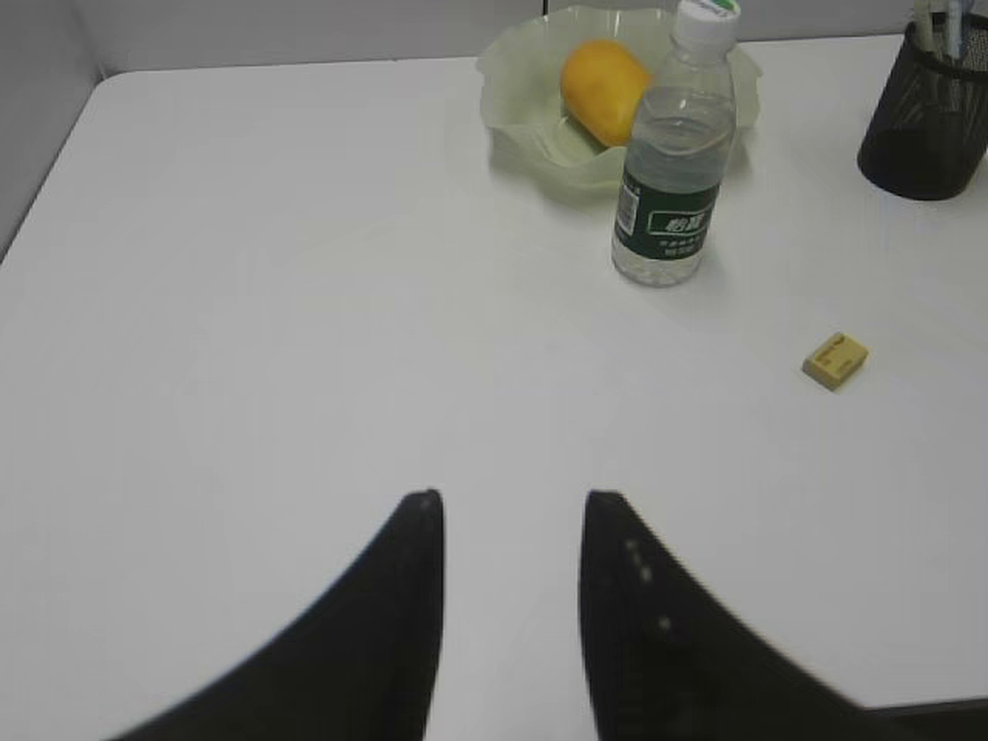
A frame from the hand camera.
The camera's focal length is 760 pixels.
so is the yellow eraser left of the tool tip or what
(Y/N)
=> N
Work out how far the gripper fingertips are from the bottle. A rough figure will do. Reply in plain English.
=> The Euclidean distance from the gripper fingertips to the bottle is 0.34 metres.
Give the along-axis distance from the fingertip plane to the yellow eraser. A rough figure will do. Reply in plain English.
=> Projected onto the approach axis, the distance from the fingertips to the yellow eraser comes to 0.31 metres.
